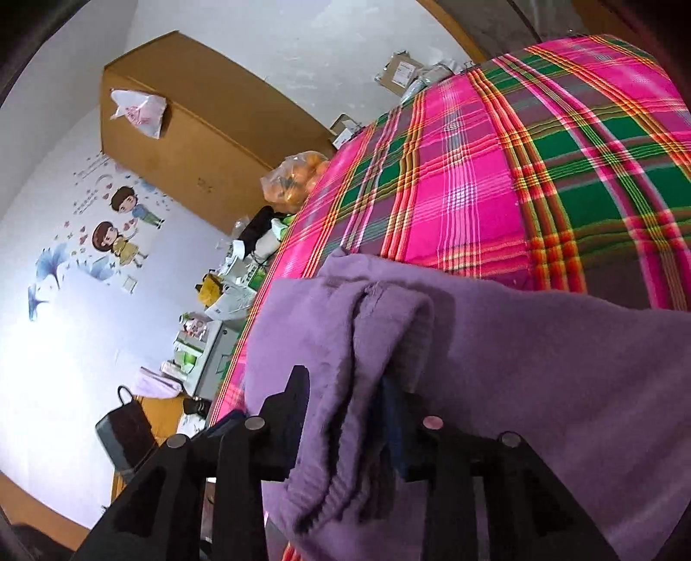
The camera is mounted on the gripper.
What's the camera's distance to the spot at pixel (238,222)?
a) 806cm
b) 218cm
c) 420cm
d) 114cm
d
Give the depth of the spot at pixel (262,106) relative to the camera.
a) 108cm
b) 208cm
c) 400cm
a
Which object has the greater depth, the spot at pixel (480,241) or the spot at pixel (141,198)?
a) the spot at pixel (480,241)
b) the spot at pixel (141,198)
b
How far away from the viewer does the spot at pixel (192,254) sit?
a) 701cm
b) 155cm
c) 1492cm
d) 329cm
b
